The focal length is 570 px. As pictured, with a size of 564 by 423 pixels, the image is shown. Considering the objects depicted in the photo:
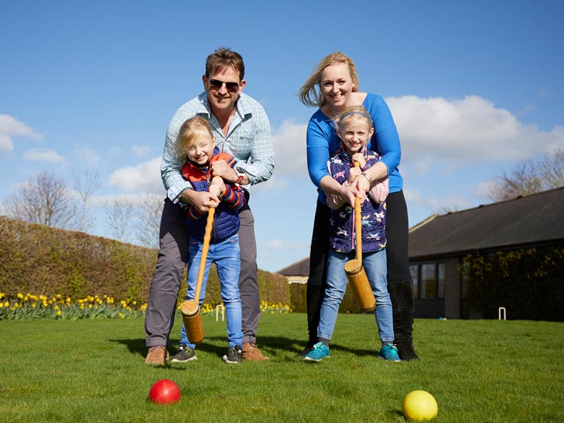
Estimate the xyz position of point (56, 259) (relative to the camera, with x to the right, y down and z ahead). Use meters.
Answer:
(-4.24, 0.89, 10.73)

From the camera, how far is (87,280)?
11364 mm

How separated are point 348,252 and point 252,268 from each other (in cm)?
76

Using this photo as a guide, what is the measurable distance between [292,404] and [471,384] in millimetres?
1112

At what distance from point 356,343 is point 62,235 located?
7551 mm

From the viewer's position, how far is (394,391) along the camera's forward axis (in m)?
2.90

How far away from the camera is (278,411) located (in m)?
2.46

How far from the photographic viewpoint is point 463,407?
2.57 metres

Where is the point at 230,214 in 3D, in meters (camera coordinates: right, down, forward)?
(-0.37, 0.02, 4.11)

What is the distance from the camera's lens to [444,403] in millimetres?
2638

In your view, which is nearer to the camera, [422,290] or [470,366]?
[470,366]

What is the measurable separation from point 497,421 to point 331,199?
2.07 m

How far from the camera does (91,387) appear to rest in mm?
2982

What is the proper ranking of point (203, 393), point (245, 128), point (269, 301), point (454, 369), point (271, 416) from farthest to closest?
point (269, 301), point (245, 128), point (454, 369), point (203, 393), point (271, 416)

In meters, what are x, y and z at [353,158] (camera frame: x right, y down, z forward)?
(0.51, -0.38, 4.08)

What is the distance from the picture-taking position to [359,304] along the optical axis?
3777 mm

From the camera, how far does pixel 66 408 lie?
2479 millimetres

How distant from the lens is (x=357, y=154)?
13.5 feet

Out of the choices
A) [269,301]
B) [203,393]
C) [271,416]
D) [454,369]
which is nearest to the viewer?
[271,416]

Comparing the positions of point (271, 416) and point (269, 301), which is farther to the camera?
point (269, 301)

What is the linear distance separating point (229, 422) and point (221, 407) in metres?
0.27

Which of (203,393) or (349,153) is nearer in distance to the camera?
(203,393)

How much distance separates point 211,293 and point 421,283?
398 inches
